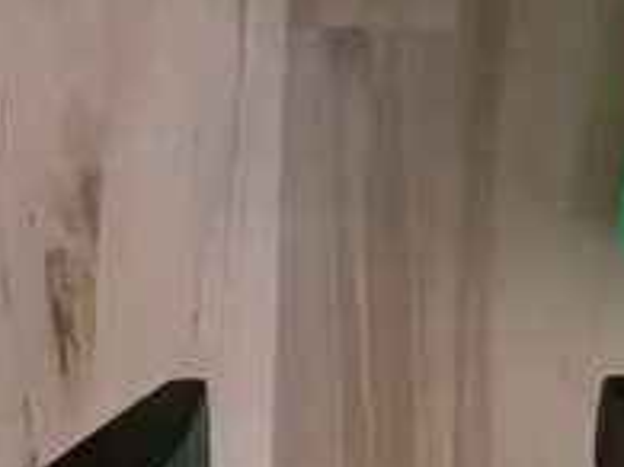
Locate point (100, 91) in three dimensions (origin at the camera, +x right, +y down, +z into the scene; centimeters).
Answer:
(-5.2, -3.5, 25.8)

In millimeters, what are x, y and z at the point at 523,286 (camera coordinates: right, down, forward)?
(52, 13, 256)

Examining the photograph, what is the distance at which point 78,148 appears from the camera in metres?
0.256

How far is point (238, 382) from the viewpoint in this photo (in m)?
0.251

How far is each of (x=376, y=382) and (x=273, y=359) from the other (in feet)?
0.083

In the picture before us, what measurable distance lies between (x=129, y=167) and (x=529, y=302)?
10.4 cm

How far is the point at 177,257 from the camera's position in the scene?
0.254 m

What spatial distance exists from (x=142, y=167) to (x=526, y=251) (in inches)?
3.82

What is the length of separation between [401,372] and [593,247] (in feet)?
0.188

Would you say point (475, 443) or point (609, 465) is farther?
point (475, 443)

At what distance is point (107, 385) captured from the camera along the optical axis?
9.82 inches

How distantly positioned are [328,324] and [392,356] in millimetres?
17

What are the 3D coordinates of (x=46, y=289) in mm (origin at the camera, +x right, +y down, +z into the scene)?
(-64, 14, 251)

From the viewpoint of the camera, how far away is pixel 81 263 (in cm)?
25.3

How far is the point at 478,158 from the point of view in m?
0.259

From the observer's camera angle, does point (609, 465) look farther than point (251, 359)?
No

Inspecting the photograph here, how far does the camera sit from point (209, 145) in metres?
0.257

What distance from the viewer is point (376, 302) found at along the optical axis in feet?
0.834

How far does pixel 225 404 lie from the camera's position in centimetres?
25.0

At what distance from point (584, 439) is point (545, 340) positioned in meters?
0.026
